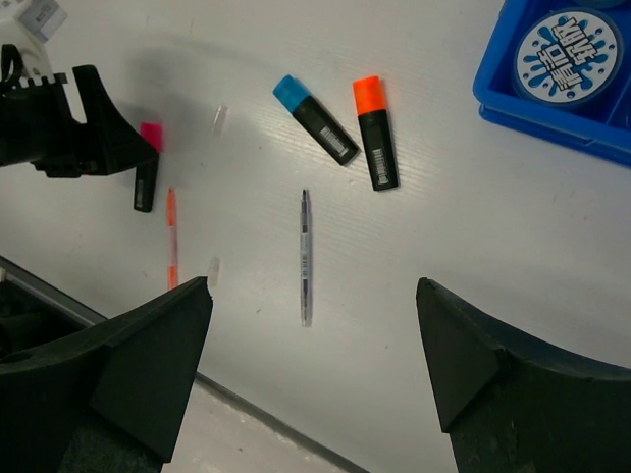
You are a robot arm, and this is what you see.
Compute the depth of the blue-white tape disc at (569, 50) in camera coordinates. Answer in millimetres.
255 mm

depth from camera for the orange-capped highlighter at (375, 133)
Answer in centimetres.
36.8 cm

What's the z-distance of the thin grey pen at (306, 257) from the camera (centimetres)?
41.7 cm

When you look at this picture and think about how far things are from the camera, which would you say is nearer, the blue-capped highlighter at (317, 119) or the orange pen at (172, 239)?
The blue-capped highlighter

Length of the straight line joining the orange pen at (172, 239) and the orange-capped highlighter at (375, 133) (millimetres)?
272 mm

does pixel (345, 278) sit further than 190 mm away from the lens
Yes

